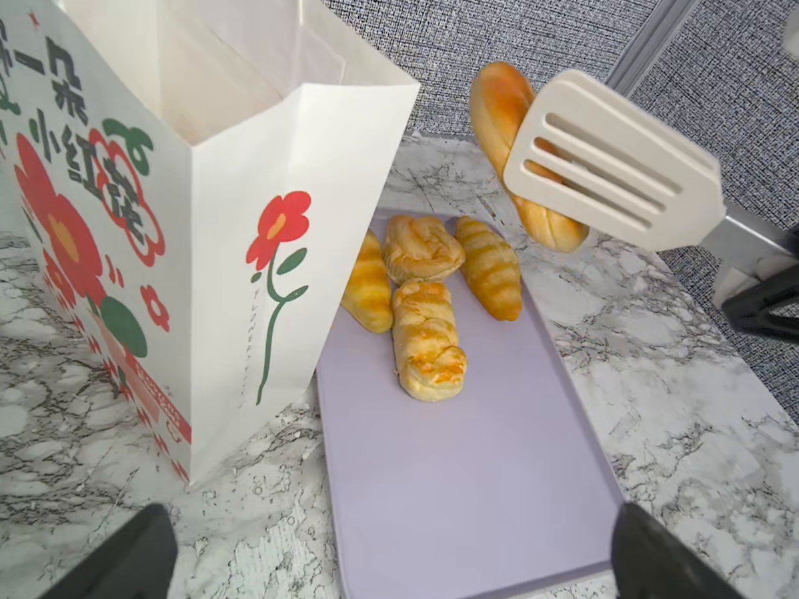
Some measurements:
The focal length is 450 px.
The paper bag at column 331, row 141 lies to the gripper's left.
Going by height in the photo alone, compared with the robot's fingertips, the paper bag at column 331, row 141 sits higher.
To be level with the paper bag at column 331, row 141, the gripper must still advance 13 centimetres.
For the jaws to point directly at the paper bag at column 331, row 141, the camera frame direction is up.
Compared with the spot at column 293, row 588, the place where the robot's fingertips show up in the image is higher.
